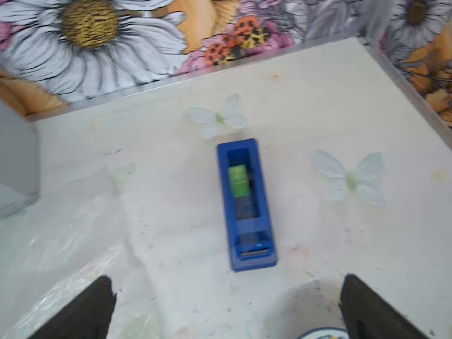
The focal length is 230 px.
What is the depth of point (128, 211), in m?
0.354
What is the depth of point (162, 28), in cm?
44.6
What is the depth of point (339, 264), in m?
0.296
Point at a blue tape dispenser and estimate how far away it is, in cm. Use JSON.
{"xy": [252, 250], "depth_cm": 27.3}
